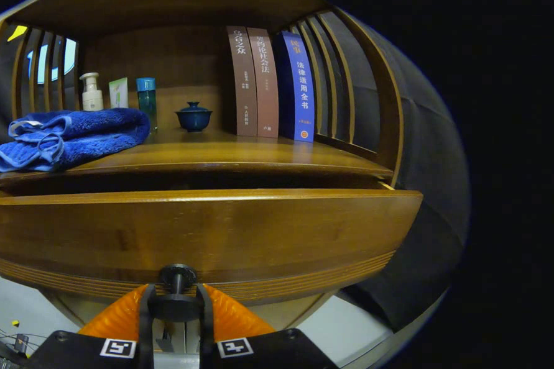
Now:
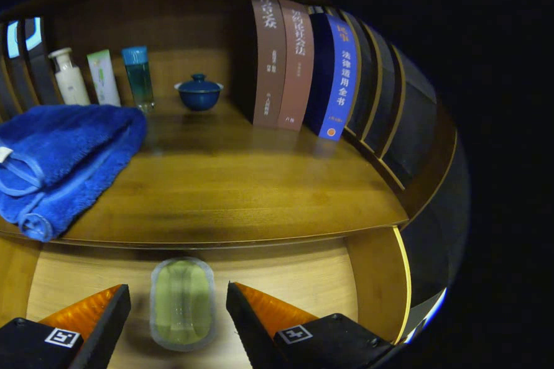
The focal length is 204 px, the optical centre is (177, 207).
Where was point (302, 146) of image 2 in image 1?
[282, 142]
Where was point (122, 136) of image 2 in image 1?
[131, 130]
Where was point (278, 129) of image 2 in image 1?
[258, 137]
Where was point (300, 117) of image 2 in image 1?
[275, 126]
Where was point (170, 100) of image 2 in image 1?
[171, 129]
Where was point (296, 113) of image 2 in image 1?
[272, 122]
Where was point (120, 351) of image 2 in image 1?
hidden
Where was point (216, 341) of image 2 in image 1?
hidden
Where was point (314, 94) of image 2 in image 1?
[286, 107]
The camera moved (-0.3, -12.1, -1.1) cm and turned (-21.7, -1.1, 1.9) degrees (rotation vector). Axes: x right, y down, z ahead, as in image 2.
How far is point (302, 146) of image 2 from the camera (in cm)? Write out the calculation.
Same point in image 1: (282, 142)
Lens distortion: too large to triangulate
Depth by eye: about 21.2 cm
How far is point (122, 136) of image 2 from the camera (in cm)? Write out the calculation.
Same point in image 1: (131, 130)
Lens distortion: too large to triangulate
Depth by eye: about 20.3 cm
